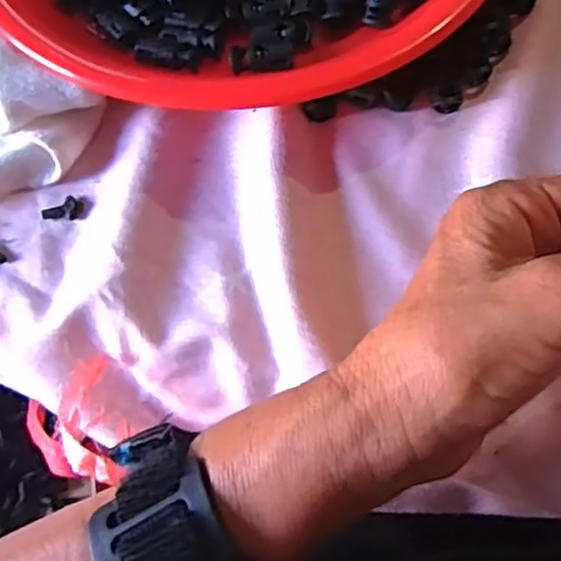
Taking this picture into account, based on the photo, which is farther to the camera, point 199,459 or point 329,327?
point 329,327

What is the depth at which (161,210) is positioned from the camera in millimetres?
298

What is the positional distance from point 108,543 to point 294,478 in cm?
5.4

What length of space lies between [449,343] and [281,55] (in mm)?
156

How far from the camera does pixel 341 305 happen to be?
0.922 feet

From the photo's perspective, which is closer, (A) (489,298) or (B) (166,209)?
(A) (489,298)

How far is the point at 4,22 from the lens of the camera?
0.294m

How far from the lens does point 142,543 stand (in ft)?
0.670

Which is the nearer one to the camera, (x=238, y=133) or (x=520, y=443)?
(x=520, y=443)

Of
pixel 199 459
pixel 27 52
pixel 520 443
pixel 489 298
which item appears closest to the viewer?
pixel 489 298

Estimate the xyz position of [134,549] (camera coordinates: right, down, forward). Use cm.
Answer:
(-3.8, 7.1, 20.5)

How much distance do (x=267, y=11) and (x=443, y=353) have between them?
183 millimetres

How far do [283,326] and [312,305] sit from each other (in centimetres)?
1.7

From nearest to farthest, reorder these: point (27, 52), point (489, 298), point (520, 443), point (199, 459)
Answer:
point (489, 298) → point (199, 459) → point (520, 443) → point (27, 52)

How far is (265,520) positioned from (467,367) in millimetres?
70

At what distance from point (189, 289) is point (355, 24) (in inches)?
5.36

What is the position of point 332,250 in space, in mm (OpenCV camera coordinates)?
(22, -13, 287)

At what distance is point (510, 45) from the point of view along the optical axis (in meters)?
0.301

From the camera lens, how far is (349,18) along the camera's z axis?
0.294 m

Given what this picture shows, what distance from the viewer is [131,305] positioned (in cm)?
28.7

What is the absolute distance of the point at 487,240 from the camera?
21.1 centimetres

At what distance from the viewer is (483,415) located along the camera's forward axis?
0.642 feet

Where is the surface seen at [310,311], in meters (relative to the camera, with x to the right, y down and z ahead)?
(0.012, 0.011, 0.273)
